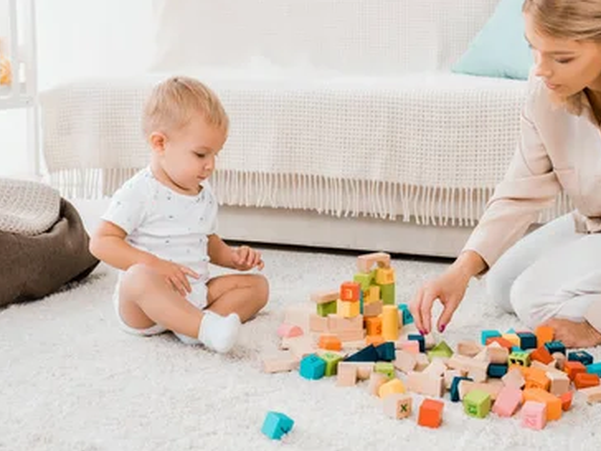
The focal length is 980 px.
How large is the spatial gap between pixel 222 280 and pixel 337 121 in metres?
0.66

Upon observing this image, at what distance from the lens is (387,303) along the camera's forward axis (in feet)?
6.12

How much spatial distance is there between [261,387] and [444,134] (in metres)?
0.97

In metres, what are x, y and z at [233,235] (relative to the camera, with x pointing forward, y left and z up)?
(2.57, 0.17, -0.03)

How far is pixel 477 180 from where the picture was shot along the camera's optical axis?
2.23m

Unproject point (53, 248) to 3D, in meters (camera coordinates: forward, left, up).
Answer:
(2.01, 0.49, -0.05)

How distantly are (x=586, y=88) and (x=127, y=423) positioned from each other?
0.91 meters

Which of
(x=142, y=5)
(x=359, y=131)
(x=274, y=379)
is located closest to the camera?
(x=274, y=379)

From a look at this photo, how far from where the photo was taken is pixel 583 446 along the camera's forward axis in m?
1.25

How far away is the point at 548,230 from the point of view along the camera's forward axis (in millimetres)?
1972

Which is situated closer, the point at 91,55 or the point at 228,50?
the point at 228,50

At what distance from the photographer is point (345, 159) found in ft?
7.66

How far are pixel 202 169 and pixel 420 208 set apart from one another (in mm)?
770

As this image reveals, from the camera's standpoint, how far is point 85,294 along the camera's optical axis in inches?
80.8

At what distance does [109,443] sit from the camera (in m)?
1.28

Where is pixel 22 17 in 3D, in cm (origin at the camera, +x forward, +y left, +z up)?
(376, 105, 79)

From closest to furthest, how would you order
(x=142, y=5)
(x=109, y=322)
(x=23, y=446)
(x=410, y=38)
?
(x=23, y=446) → (x=109, y=322) → (x=410, y=38) → (x=142, y=5)

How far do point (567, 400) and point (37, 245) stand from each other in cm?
110

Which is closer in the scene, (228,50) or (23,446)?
(23,446)

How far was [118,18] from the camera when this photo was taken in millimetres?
3709

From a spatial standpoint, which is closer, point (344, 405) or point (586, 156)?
point (344, 405)

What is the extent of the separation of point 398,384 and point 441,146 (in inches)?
37.5

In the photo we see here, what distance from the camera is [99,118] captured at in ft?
8.35
